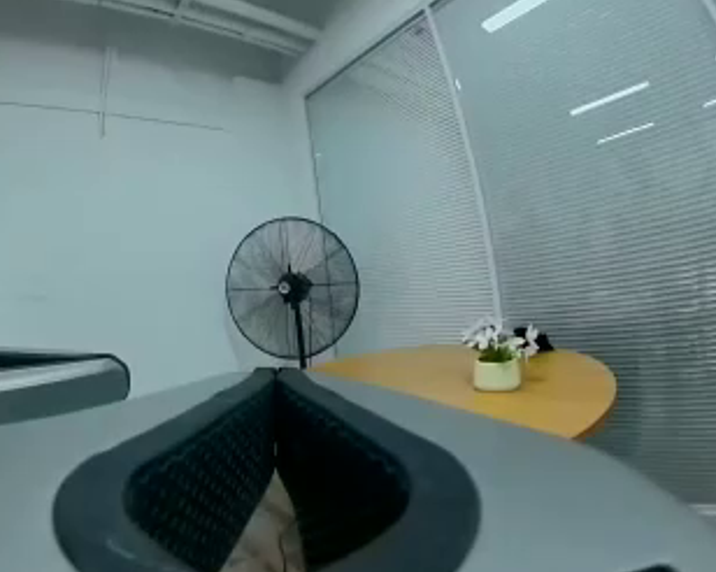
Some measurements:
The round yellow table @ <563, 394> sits 0.87 m from the camera.
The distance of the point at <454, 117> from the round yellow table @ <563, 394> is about 1.27 m.
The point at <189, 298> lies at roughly 1.92 m from the camera.
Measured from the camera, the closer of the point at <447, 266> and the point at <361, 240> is the point at <447, 266>.
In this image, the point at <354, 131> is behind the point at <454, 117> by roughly 0.45 m.
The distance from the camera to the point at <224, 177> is 2.07 m.
